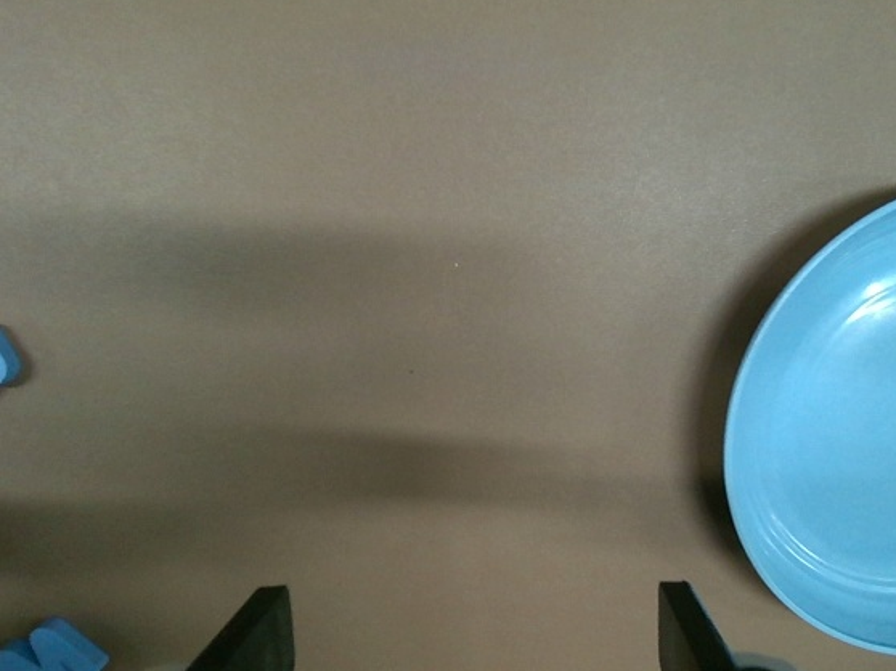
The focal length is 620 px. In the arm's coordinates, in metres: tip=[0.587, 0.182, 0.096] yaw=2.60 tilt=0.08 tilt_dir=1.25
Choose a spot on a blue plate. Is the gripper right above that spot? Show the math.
Blue plate: at (802, 459)
Spot straight below the gripper: (484, 461)
Gap right in the picture ≈ 0.133 m
Gap up in the picture ≈ -0.002 m
Picture right, in the arm's axes = (cos(yaw), sin(yaw)) = (cos(2.60), sin(2.60)) = (-0.857, 0.516)
Picture up, in the arm's axes = (-sin(yaw), cos(yaw)) = (-0.516, -0.857)
Move = gap right × picture right + gap up × picture up = 0.133 × (-0.857, 0.516) + (-0.002) × (-0.516, -0.857) = (-0.113, 0.070) m
New position = tip + move = (0.587, 0.182) + (-0.113, 0.070) = (0.474, 0.252) m
Length of the move = √((-0.113)² + 0.070²) = 0.133 m
Lined up (within 0.02 m)? 0.133 ≥ 0.02, so no
